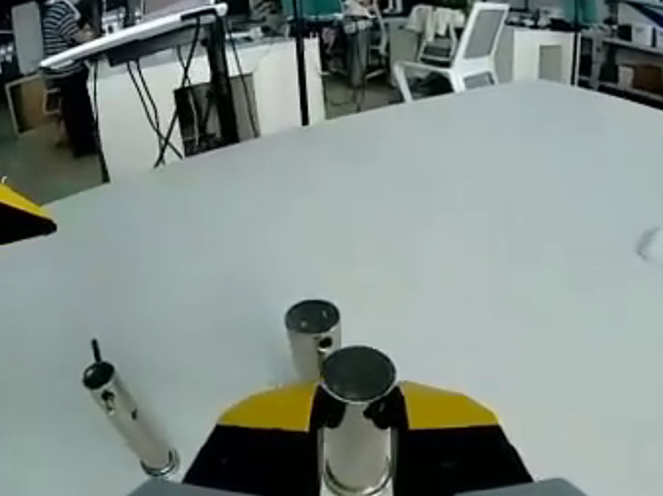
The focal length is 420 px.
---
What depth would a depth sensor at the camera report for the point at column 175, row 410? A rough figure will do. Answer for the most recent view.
7 inches.
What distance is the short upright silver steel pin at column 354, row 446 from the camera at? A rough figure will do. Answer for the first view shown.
5 inches.
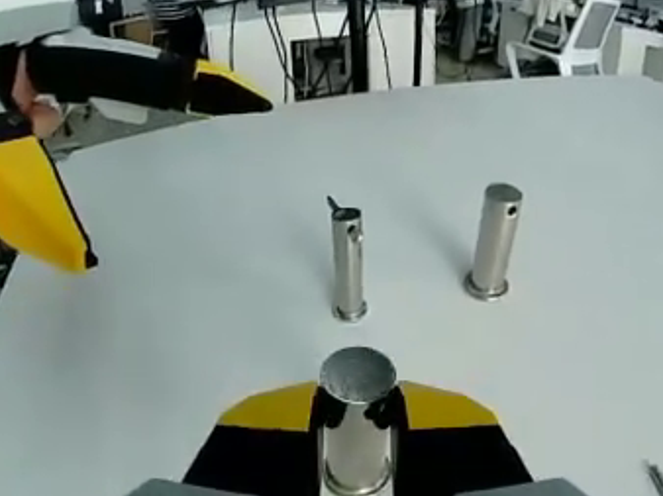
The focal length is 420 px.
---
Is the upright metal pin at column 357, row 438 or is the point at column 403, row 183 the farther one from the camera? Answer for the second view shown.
The point at column 403, row 183.
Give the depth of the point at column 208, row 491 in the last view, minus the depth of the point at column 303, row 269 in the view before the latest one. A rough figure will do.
-9 inches.
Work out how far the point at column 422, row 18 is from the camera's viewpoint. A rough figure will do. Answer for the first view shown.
134 inches.
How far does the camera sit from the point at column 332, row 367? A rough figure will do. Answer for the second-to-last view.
4 inches.
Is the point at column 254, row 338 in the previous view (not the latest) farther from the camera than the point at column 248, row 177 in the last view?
No.
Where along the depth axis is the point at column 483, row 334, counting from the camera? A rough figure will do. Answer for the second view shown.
8 inches.
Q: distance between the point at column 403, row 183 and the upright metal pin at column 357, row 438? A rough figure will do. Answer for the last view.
10 inches.
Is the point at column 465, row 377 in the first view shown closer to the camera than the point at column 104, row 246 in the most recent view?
Yes.
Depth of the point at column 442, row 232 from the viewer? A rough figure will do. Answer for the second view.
11 inches.
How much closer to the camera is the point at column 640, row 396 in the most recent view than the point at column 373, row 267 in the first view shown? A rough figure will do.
5 inches.
